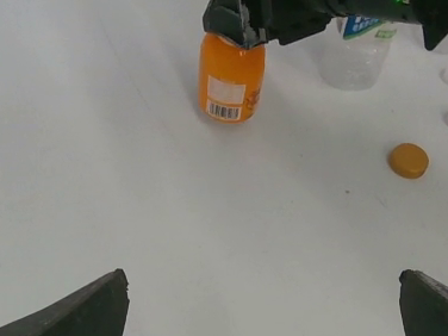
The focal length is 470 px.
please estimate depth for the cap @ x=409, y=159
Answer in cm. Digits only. 48.8
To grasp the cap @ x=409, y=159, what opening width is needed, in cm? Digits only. 4.0
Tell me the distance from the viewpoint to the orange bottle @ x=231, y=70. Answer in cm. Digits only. 42.1
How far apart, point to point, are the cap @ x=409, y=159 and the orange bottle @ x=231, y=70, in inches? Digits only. 8.1
